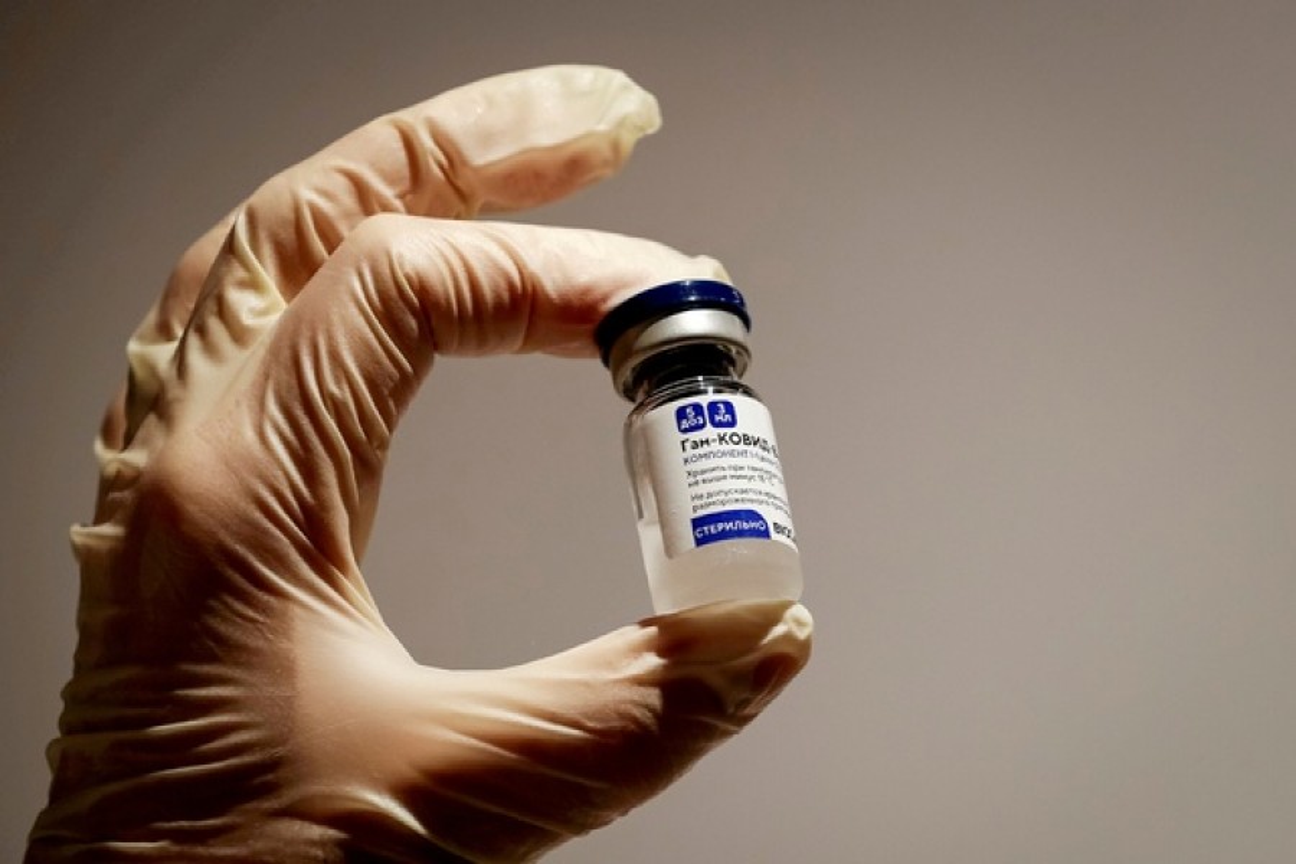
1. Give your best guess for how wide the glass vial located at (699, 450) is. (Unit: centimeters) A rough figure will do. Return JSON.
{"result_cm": 2}
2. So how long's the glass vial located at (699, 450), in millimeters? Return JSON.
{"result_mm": 41}
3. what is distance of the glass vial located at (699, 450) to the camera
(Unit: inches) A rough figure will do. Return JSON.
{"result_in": 9}
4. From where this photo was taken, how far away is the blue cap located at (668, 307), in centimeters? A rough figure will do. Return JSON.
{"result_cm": 24}
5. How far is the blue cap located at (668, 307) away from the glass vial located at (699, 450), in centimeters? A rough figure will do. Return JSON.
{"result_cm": 2}
